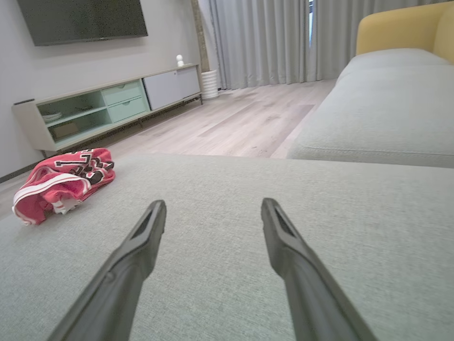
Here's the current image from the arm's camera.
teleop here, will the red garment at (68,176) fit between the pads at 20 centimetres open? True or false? True.
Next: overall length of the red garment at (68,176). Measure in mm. The span of the red garment at (68,176) along its longest direction is 203 millimetres.
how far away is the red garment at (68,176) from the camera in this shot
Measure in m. In camera coordinates, the red garment at (68,176) has a depth of 0.372 metres.
